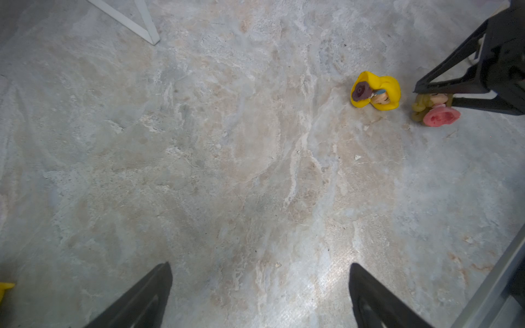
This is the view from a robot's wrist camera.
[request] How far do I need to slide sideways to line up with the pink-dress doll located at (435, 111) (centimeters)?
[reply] right 22.0
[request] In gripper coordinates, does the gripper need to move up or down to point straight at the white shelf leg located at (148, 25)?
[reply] up
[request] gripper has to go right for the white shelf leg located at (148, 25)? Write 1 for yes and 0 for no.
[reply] 0
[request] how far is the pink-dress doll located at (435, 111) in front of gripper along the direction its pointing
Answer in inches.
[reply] 6.6
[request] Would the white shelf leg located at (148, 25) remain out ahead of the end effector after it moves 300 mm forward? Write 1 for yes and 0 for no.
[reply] 0
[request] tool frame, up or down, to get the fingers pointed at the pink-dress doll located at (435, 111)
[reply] up
